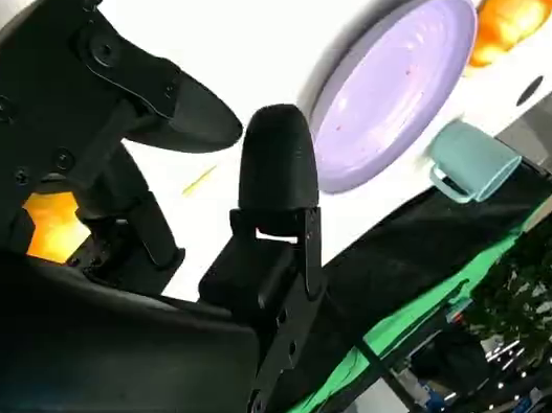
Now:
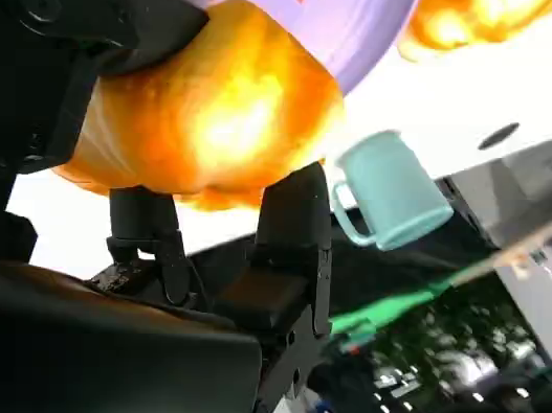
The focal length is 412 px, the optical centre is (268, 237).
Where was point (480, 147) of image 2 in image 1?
[518, 104]
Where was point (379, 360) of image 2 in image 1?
[478, 331]
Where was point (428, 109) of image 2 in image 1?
[476, 95]
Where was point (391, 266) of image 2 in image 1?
[471, 225]
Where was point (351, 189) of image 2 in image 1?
[440, 165]
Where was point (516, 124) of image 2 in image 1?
[541, 77]
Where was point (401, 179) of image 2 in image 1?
[477, 148]
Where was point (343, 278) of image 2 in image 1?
[434, 249]
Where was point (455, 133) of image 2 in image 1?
[497, 102]
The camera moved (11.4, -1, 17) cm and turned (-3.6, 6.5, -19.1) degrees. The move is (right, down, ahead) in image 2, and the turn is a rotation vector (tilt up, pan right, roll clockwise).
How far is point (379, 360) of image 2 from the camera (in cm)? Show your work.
Same point in image 1: (478, 331)
Lens distortion: small
With the camera's turn undone = (478, 331) rotated by (3.6, -6.5, 19.1) degrees = (385, 353)
Disparity in y = 353 − 360 = -7 px, too small to triangulate
Depth ≈ 415.7 cm
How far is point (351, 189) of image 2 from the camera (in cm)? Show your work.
Same point in image 1: (440, 165)
Lens distortion: small
With the camera's turn undone = (440, 165) rotated by (3.6, -6.5, 19.1) degrees = (407, 193)
Disparity in x = 407 − 351 = 56 px
Pixels from centre = 407 − 268 = 139 px
Depth = (focal length × move right − pixels from centre × move ahead) / disparity = (412 × 11.4 − 139 × 17) / 56 = (4696.8 − 2363) / 56 = 2333.8 / 56 = 41.7 cm
